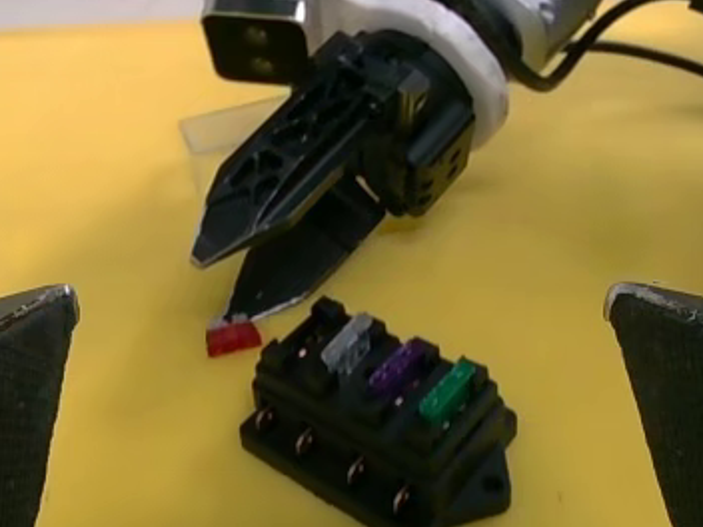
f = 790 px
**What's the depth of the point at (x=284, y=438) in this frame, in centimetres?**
20 cm.

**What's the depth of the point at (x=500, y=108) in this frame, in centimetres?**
24 cm.

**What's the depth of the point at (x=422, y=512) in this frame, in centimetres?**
18 cm.

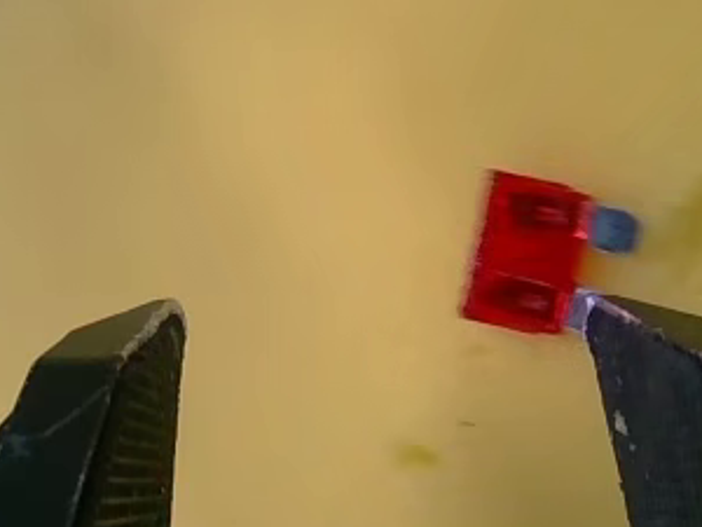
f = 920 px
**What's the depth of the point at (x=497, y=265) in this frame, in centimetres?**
11 cm.

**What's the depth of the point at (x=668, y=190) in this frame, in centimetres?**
11 cm.

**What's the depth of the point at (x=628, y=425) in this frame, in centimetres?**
10 cm.

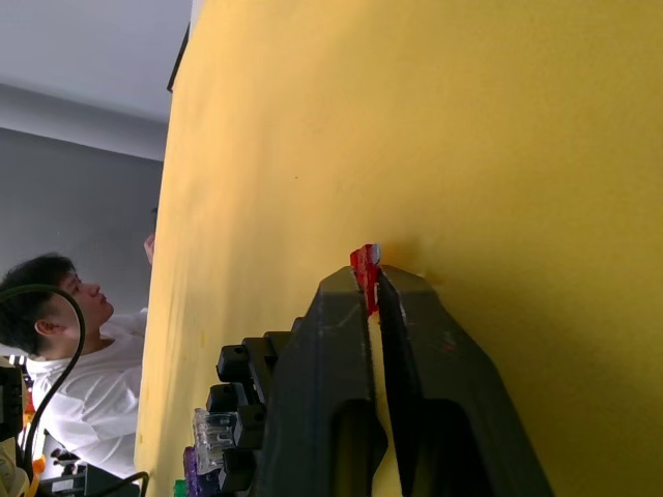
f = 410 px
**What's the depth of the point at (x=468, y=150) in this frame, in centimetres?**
9 cm.

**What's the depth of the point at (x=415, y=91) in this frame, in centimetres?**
10 cm.

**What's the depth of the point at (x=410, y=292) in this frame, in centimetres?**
8 cm.

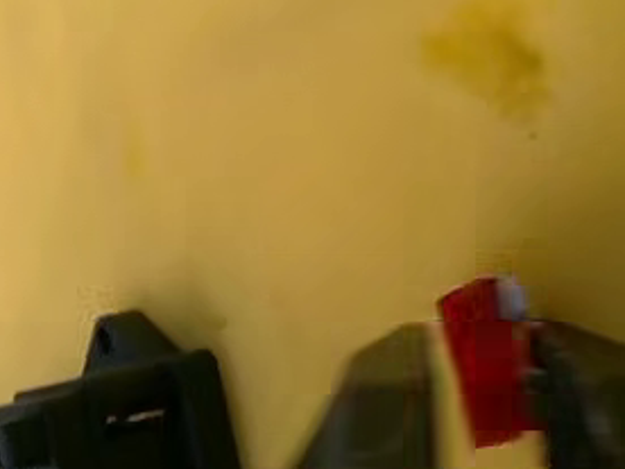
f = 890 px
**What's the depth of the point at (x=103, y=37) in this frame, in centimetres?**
17 cm.

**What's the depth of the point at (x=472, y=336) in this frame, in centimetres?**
10 cm.

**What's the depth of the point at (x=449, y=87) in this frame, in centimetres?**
11 cm.

